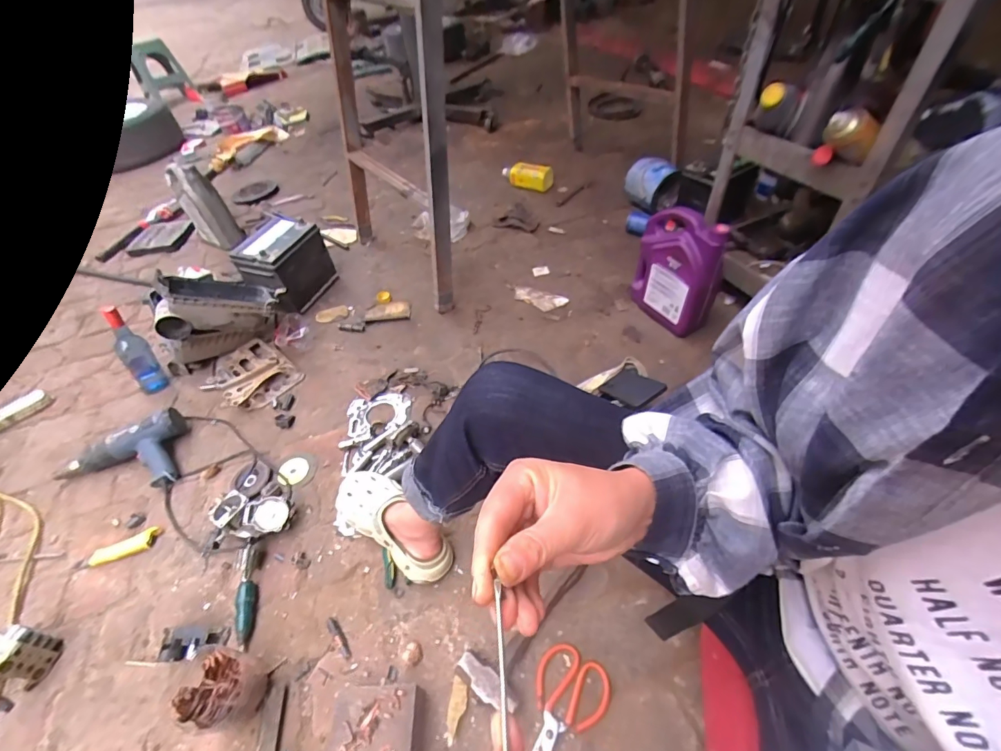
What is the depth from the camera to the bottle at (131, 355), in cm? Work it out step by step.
Edge pixels: (103, 307), (162, 390)
Actual span across the view ≈ 25.5 cm
Span in pixels = √((162 - 103)² + (390 - 307)²) = 102 px
Focal length ≈ 440 px
Depth = focal length × actual span / span in pixels = 440 × 25.5 / 102 = 110.0 cm
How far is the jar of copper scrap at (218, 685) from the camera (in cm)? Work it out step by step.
Edge pixels: (177, 691), (267, 690)
Actual span across the view ≈ 13.7 cm
Span in pixels = √((267 - 177)² + (691 - 690)²) = 90 px
Depth = focal length × actual span / span in pixels = 440 × 13.7 / 90 = 67.0 cm
